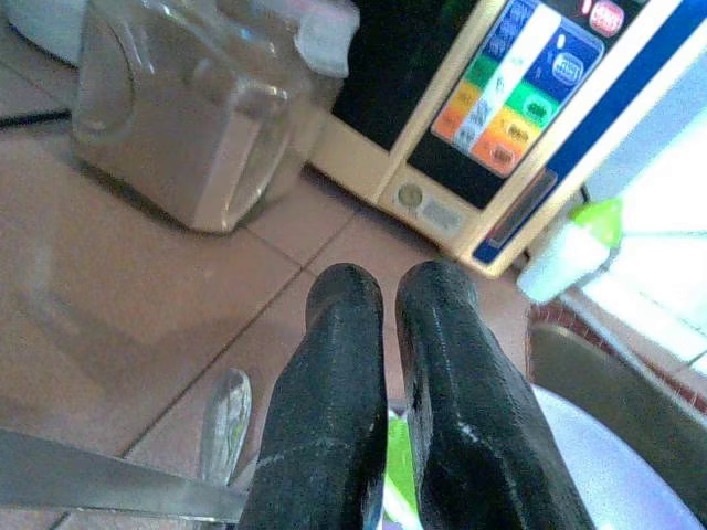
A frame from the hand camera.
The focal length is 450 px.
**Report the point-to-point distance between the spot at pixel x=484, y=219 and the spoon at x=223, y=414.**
The distance separating the spot at pixel x=484, y=219 and the spoon at x=223, y=414 is roughly 9.4 inches.

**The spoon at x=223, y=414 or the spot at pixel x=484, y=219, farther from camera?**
Between the spoon at x=223, y=414 and the spot at pixel x=484, y=219, the object deeper in the scene is the spot at pixel x=484, y=219.

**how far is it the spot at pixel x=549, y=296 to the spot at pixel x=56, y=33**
The 3D distance between the spot at pixel x=549, y=296 and the spot at pixel x=56, y=33 comes to 18.0 inches.

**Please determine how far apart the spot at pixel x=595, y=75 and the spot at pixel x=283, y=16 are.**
Taking depth into account, the spot at pixel x=595, y=75 and the spot at pixel x=283, y=16 are 8.0 inches apart.

